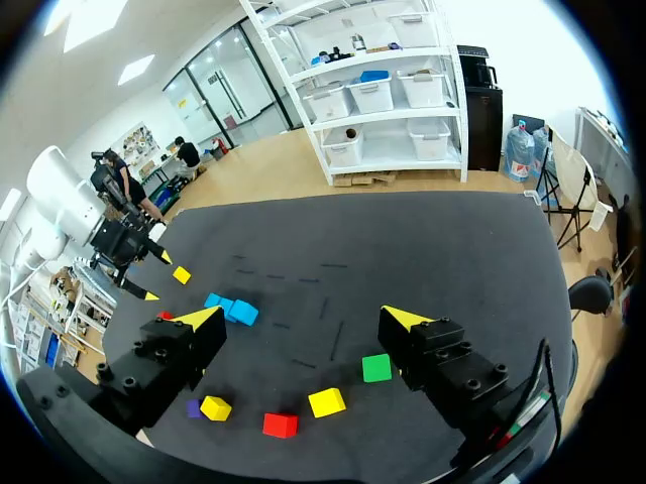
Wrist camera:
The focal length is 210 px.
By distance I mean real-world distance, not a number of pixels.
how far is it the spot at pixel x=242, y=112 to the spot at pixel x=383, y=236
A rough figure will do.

About 394 cm, straight-line.

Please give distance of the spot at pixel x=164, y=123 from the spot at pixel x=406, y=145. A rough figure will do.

It comes to 443 cm.

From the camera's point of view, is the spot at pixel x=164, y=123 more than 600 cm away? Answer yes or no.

No.

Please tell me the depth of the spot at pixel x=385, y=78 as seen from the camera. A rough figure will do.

Depth: 104 cm.

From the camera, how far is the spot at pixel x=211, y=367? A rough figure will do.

About 28 cm from the camera.

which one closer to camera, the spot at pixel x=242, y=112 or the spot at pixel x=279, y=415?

The closer one is the spot at pixel x=279, y=415.

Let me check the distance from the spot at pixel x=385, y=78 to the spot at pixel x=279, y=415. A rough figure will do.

Approximately 159 cm.

